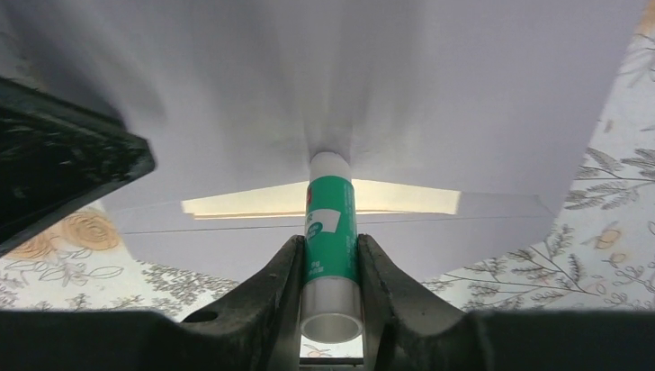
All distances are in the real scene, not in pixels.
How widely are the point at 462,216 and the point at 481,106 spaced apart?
0.058 meters

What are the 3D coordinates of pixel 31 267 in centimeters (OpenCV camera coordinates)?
(-16.3, 4.5, 21.3)

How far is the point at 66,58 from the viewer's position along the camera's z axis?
0.148 meters

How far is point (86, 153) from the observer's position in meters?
0.124

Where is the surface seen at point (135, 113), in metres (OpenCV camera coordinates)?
(-0.078, -0.029, 0.160)

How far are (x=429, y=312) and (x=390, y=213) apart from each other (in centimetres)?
11.4

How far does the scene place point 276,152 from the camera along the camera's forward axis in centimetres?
17.0

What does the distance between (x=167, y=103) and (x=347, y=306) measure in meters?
0.107

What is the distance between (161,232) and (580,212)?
0.691ft

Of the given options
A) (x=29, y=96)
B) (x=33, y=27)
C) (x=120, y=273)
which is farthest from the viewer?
(x=120, y=273)

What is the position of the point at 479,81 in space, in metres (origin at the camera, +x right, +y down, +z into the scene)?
(0.059, -0.040, 0.151)

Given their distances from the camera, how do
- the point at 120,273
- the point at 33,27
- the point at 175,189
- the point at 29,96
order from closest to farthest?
the point at 29,96
the point at 33,27
the point at 175,189
the point at 120,273

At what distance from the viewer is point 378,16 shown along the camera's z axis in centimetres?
13.8

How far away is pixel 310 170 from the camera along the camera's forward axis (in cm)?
16.7

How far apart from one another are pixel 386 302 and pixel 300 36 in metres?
0.101

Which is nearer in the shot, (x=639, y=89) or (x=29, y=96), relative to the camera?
(x=29, y=96)

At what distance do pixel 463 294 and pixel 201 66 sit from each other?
18.5cm

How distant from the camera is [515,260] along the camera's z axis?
209 millimetres

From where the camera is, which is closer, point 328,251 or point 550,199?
point 328,251

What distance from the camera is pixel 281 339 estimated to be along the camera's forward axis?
0.082 meters

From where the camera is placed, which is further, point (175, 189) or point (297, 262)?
point (175, 189)

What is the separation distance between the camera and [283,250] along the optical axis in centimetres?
12.5

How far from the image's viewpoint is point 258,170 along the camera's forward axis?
0.575 ft
